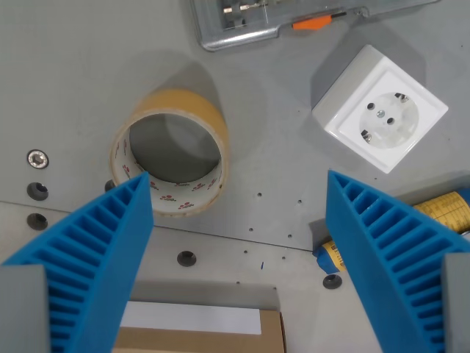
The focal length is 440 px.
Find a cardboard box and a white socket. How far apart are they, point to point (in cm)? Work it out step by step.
Cardboard box: pixel (134, 340), depth ≈ 39.0 cm
White socket: pixel (376, 108), depth ≈ 31.9 cm
Gap in the image plane ≈ 26.8 cm
Depth gap = 39.0 − 31.9 = 7.1 cm
Total distance = √(gap in the image plane² + depth gap²) = √(26.8² + 7.1²) = 27.7 cm
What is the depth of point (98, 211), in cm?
12.1
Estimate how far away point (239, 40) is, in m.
0.309
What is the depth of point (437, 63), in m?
0.338
